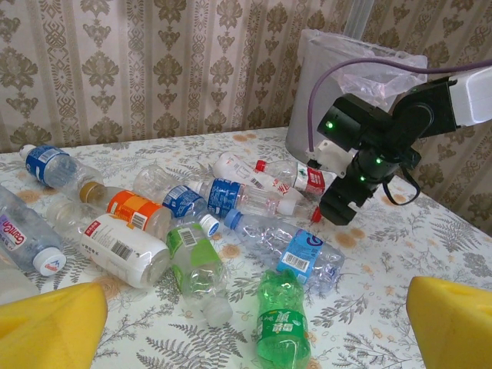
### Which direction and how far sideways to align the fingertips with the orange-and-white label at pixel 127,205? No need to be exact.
Left 7 inches.

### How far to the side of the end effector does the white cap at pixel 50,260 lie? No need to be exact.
Left 10 inches.

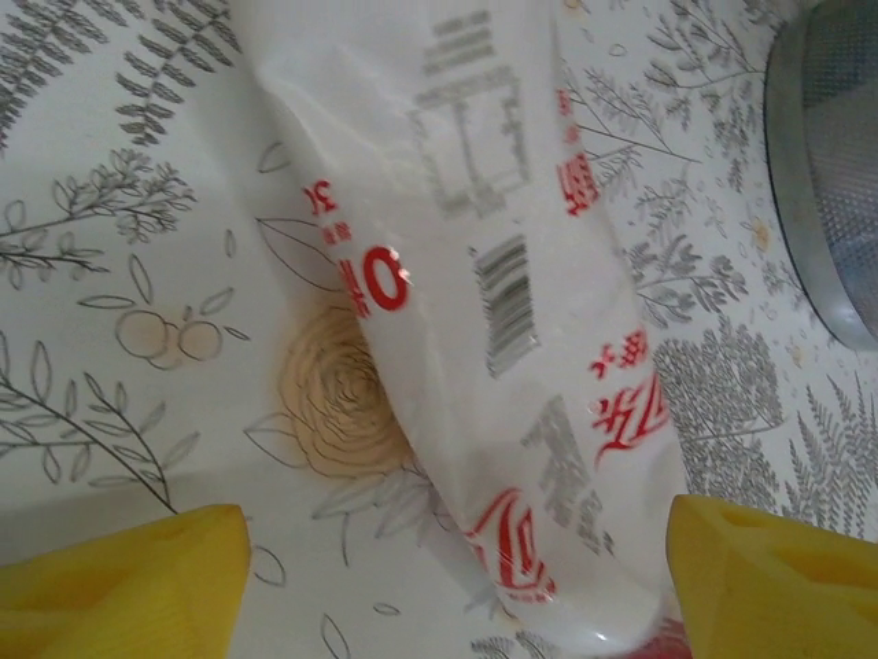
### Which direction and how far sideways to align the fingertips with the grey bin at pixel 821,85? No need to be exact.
Right 7 inches.

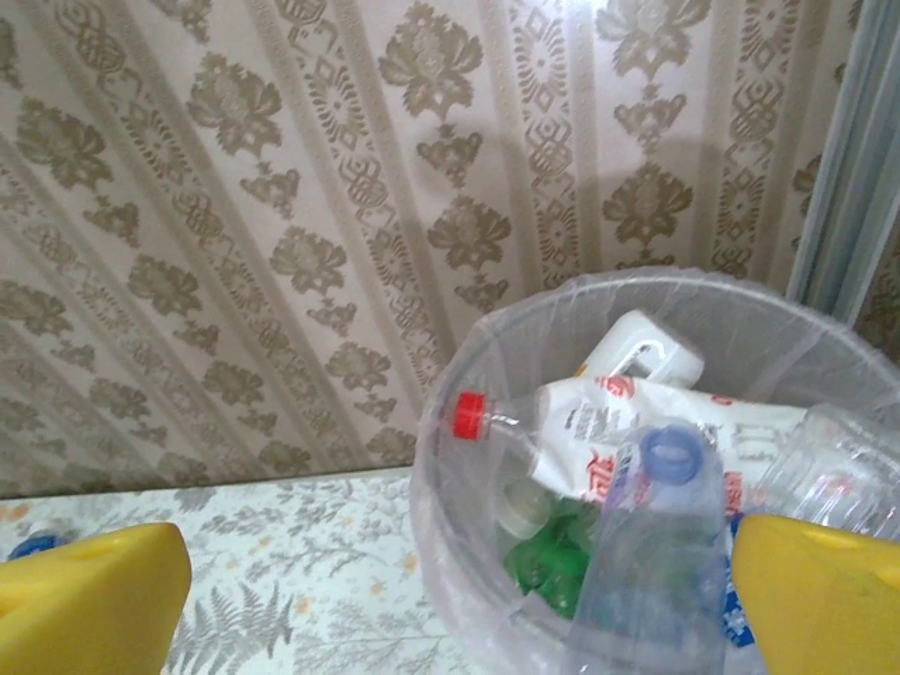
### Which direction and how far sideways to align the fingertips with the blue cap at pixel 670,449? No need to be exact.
Right 4 inches.

